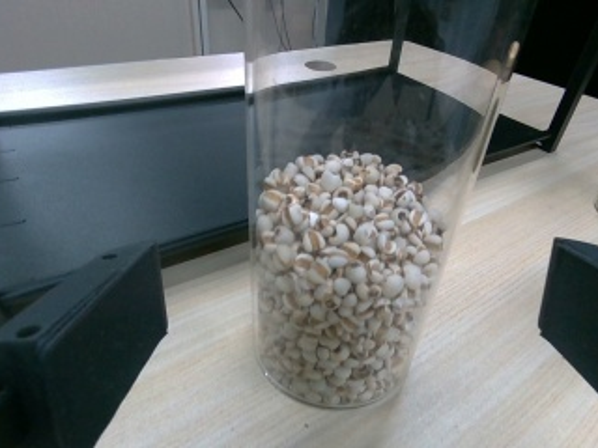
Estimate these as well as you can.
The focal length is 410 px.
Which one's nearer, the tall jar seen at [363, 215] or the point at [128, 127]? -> The tall jar seen at [363, 215]
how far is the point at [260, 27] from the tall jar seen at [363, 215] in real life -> 5.0 centimetres
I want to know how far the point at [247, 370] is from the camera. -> 16.1 centimetres
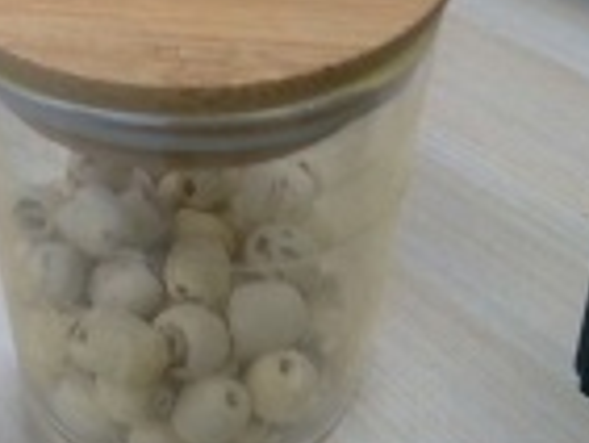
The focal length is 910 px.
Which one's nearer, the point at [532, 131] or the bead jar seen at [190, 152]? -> The bead jar seen at [190, 152]
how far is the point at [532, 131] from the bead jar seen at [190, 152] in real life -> 14.0 centimetres
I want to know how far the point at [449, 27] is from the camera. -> 26.3 centimetres
